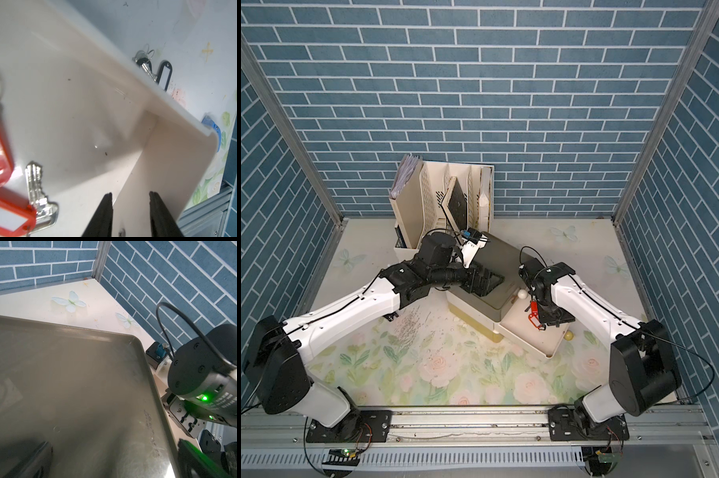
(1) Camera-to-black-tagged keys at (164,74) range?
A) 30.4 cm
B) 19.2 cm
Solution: B
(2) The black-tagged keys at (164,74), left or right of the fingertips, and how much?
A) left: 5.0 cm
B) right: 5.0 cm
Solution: B
